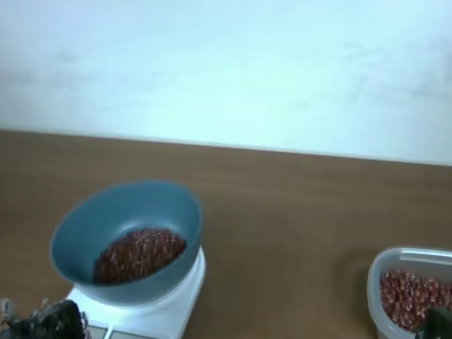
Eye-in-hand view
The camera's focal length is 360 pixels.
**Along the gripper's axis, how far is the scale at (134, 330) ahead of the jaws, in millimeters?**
217 millimeters

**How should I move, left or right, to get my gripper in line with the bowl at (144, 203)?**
left

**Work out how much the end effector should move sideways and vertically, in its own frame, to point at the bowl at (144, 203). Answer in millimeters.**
149 millimeters left / 140 millimeters down

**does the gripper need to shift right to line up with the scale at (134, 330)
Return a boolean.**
false

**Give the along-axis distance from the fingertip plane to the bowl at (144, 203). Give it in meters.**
0.351 meters

